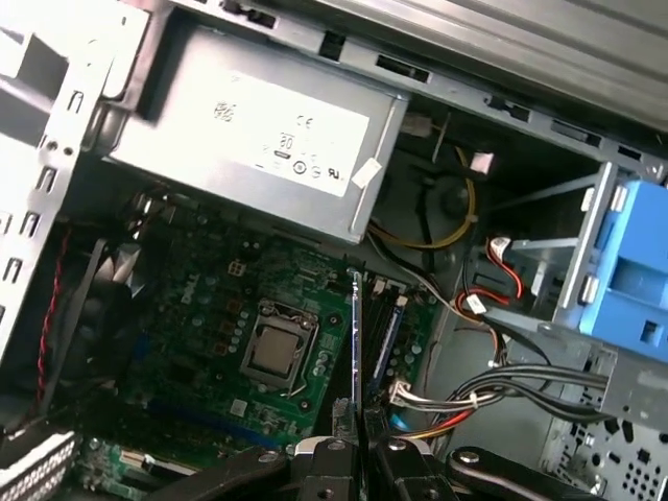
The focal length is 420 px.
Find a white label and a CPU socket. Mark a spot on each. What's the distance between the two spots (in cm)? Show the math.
White label: pixel (284, 133), depth ≈ 20.6 cm
CPU socket: pixel (284, 334), depth ≈ 33.9 cm
Gap in the image plane ≈ 12.6 cm
Depth gap = 33.9 - 20.6 = 13.3 cm
Total distance = √(gap in the image plane² + depth gap²) = √(12.6² + 13.3²) = 18.3 cm
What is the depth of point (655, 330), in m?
0.203
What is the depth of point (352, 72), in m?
0.206
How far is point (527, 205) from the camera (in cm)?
29.1
